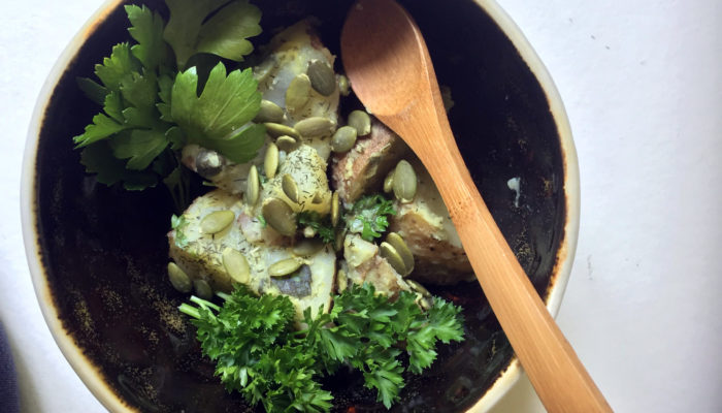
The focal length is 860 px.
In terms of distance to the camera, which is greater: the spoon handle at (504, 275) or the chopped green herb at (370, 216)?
The chopped green herb is further.
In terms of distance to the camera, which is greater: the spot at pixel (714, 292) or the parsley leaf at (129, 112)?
The spot at pixel (714, 292) is further.
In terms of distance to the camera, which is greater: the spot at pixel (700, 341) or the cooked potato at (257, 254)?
The spot at pixel (700, 341) is further.
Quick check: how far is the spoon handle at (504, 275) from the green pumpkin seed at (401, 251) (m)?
It's about 0.040m.
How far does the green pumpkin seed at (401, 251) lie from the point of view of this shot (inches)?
9.9in.
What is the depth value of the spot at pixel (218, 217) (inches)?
About 9.6in.
